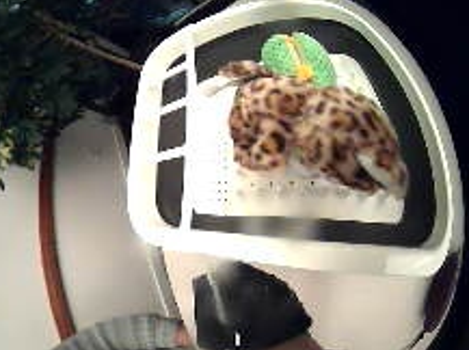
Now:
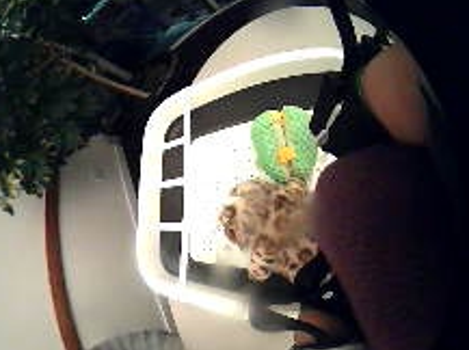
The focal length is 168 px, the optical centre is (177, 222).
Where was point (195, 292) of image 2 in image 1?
[202, 235]
